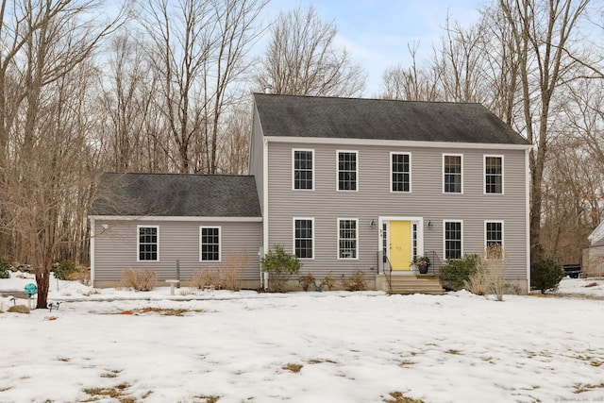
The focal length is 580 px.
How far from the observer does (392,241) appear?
72.6ft

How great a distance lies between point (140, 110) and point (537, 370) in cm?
3381

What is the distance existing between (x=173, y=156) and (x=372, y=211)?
18538 millimetres

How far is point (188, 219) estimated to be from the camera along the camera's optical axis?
22.1 m

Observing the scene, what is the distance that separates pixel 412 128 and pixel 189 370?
17.4 m

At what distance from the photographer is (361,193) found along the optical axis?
22.1 meters

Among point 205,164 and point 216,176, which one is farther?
point 205,164

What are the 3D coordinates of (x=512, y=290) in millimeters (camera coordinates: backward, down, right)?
(-22531, 3426, 8145)

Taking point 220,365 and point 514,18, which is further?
point 514,18

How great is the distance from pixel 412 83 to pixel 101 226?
27.1 meters

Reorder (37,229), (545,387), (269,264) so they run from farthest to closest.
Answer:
(269,264), (37,229), (545,387)

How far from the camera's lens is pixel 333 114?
23.6 m

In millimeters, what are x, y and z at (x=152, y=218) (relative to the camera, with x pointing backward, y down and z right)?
(-21797, 635, -5588)

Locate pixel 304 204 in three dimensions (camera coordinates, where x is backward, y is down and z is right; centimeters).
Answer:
(-2170, 11, 9)

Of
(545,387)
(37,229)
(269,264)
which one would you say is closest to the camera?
(545,387)

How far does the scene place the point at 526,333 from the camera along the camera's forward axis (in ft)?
37.1

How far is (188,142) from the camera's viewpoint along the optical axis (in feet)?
116

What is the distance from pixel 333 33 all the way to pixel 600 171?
62.1 feet

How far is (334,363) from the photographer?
8070 millimetres

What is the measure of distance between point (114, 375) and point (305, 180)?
1500 centimetres

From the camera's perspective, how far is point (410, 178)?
2236cm

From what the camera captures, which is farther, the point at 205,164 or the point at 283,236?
the point at 205,164

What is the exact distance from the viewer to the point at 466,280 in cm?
2125
